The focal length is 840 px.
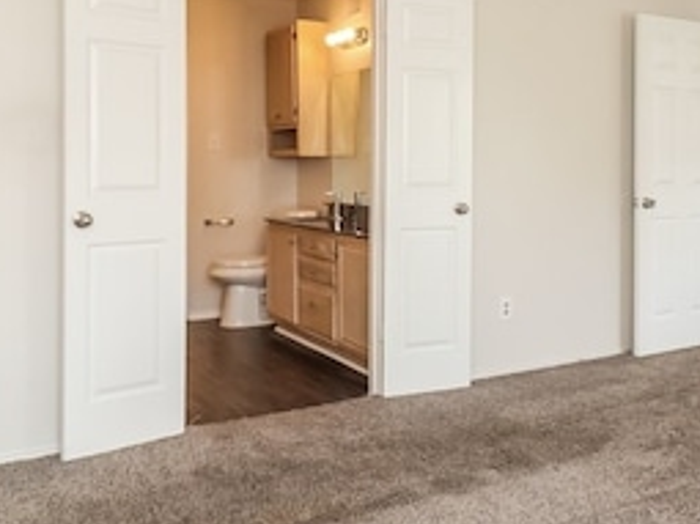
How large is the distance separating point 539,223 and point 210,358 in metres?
2.14

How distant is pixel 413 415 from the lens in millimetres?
3999

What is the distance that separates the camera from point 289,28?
6.06 meters

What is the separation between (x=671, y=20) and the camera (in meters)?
4.71

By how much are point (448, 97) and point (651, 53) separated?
1387 millimetres

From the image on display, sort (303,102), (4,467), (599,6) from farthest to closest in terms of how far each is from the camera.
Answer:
1. (303,102)
2. (599,6)
3. (4,467)

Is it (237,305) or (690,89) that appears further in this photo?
(237,305)

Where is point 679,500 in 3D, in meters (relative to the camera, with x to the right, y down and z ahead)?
(1.13, 0.82, 2.80)

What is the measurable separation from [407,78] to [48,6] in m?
1.59

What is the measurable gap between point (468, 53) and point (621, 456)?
218 centimetres

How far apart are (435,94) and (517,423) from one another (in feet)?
5.54

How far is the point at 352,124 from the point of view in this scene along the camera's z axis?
5.78 m

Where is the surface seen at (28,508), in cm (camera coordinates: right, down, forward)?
(-102, 80, 320)

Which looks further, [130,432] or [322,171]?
[322,171]

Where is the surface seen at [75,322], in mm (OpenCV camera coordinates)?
(-1023, 215, 3624)

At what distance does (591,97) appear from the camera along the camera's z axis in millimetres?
4763

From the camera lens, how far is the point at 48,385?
3.76 metres

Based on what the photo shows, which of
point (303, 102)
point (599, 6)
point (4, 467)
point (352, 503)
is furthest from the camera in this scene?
point (303, 102)

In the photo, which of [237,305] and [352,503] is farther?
[237,305]

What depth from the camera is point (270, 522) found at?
2914 millimetres

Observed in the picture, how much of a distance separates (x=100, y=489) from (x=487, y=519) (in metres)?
1.40

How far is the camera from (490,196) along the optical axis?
4.55 meters

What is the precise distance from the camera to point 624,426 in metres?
3.62
